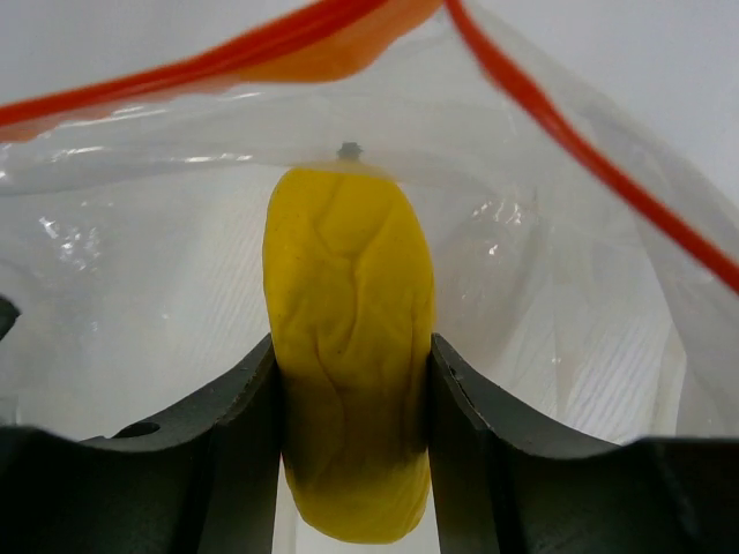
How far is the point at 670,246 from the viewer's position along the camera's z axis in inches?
9.30

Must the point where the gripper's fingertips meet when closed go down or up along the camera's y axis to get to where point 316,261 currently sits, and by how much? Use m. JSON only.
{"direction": "up", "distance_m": 0.025}

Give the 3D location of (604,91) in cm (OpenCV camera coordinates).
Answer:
(12.8, -10.3, 24.4)

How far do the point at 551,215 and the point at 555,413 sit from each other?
110 mm

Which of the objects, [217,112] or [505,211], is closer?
[505,211]

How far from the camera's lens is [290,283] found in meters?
0.107

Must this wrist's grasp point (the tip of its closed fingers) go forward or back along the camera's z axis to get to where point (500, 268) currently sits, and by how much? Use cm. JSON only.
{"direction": "forward", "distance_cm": 10.7}

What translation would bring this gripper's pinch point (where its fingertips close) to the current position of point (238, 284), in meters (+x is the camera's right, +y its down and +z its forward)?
(-0.081, -0.018, 0.144)

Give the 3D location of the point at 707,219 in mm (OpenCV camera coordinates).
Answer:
(176, -32, 232)

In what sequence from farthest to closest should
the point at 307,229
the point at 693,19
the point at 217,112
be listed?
the point at 217,112 > the point at 693,19 > the point at 307,229

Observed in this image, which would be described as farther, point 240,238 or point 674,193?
point 240,238

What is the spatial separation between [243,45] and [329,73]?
66 millimetres

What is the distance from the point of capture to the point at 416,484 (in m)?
0.128

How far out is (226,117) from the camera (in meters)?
0.298

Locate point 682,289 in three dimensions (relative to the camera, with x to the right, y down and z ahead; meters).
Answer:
(0.164, 0.004, 0.234)

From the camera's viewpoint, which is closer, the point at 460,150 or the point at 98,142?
the point at 460,150

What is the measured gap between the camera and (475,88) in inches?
10.39

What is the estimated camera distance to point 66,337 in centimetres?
32.5

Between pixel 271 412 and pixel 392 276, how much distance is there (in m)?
0.043

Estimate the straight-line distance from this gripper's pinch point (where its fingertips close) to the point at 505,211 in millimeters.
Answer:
147

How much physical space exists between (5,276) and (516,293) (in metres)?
0.368

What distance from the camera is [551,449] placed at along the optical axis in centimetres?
6.1

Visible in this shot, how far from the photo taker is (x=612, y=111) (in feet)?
0.801

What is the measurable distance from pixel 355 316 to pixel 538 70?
0.217m

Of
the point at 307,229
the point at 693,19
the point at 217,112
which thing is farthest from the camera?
the point at 217,112

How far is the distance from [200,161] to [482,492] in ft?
0.941

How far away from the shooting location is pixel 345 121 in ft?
0.923
